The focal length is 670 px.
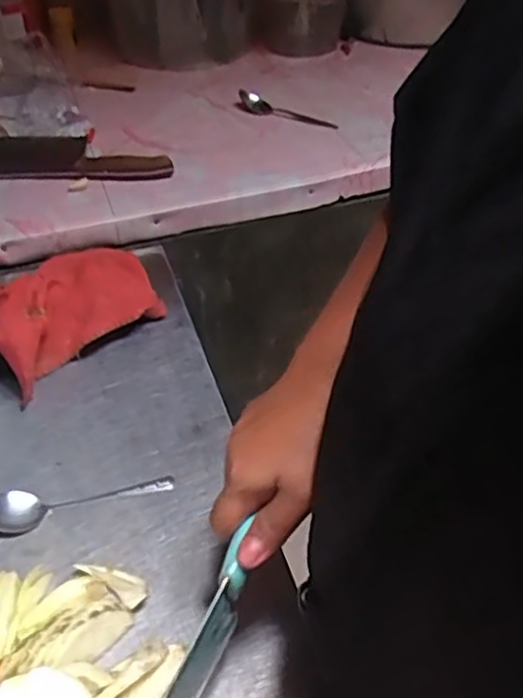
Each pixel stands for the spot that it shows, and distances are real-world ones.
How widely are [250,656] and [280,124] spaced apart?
0.735m

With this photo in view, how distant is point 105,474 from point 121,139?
55.3 centimetres

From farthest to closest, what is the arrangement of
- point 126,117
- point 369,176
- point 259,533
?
point 126,117
point 369,176
point 259,533

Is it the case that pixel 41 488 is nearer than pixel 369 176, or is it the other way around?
pixel 41 488

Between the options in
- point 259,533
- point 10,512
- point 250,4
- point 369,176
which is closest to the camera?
point 259,533

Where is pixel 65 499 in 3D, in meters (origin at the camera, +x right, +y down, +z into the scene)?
(-0.164, 0.126, 0.566)

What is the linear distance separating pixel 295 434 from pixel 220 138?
2.207 feet

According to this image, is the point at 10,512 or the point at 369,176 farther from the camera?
the point at 369,176

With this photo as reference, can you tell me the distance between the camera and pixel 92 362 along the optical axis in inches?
26.92

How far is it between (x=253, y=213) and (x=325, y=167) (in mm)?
119

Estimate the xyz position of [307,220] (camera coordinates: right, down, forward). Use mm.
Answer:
(62, -174, 902)

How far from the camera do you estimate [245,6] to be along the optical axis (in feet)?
3.606

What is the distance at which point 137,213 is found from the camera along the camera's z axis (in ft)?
2.717

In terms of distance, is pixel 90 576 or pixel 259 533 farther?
pixel 90 576

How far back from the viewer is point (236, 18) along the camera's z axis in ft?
3.634

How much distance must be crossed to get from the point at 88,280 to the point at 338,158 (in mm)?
402

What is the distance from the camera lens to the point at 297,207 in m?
0.888

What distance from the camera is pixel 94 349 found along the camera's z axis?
68.6 centimetres

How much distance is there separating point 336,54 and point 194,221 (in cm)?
54.9

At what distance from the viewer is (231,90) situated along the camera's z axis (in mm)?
1061

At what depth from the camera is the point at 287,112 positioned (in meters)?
1.002

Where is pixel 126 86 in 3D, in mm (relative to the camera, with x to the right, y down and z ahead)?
(-222, -433, 1092)

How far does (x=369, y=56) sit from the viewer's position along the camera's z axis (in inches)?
46.71
